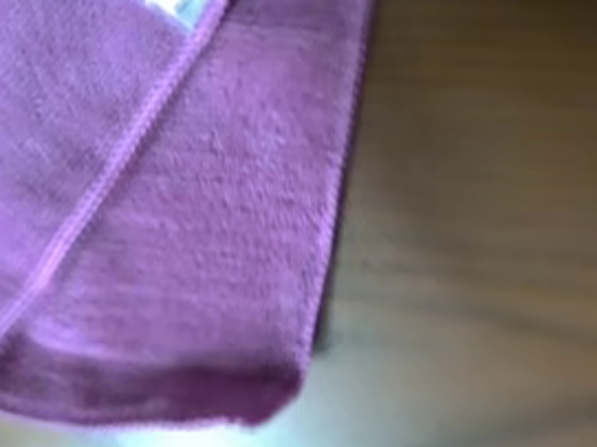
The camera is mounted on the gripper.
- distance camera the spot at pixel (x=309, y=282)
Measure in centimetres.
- 20.5 centimetres
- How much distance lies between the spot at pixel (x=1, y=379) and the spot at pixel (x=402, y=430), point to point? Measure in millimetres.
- 124 millimetres
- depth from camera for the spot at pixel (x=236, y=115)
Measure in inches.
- 8.1 inches
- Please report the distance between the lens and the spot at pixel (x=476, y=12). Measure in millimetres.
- 196 millimetres
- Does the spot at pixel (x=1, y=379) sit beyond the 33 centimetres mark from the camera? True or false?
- false
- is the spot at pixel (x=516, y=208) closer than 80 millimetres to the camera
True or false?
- false
